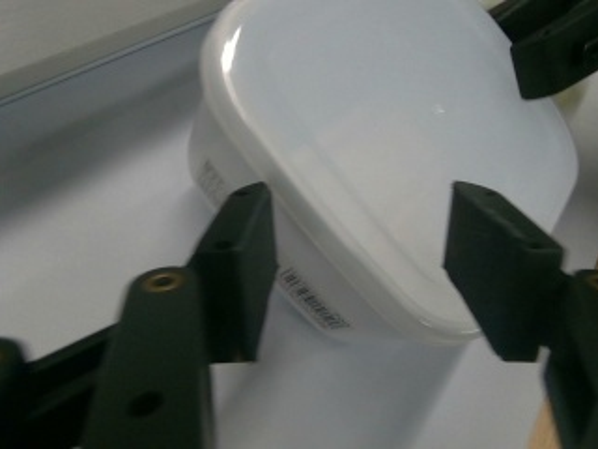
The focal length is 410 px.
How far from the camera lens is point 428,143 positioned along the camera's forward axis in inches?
5.04

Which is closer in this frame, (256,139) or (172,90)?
(256,139)

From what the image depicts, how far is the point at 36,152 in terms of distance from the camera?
162 mm

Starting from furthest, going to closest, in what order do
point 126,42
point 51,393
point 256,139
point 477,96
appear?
point 126,42 > point 477,96 > point 256,139 > point 51,393

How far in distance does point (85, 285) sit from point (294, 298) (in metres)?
0.071

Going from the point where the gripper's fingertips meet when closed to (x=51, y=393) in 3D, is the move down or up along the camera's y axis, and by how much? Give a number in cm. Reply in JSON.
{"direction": "down", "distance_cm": 2.4}

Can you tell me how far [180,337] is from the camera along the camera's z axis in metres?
0.057

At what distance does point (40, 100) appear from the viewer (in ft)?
0.562

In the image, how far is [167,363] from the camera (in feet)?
0.173

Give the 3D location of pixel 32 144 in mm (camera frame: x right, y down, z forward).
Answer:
(-100, -30, 162)

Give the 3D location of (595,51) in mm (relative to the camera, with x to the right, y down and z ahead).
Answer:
(112, -65, 142)

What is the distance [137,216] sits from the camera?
160mm

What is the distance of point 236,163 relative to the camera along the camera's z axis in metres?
0.108

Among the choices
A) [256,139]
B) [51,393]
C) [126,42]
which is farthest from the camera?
[126,42]

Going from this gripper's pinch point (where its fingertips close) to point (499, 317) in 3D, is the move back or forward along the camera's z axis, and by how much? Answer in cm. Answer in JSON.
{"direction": "back", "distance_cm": 3.7}

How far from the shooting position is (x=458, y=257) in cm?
8.9

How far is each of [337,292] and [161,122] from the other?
0.118 meters

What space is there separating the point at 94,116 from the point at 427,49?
0.446ft

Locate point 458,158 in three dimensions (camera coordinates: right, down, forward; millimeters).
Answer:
(54, -22, 132)

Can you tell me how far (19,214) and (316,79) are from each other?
11.5 cm

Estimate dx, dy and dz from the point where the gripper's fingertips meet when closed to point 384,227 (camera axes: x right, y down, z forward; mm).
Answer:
(3, -1, -5)

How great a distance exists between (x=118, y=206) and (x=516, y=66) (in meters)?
0.168

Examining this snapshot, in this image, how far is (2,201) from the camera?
15.0 centimetres

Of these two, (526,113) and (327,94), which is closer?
(327,94)

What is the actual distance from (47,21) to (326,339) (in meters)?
0.169

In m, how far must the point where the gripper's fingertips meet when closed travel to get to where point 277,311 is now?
0.063

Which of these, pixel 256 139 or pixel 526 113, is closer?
pixel 256 139
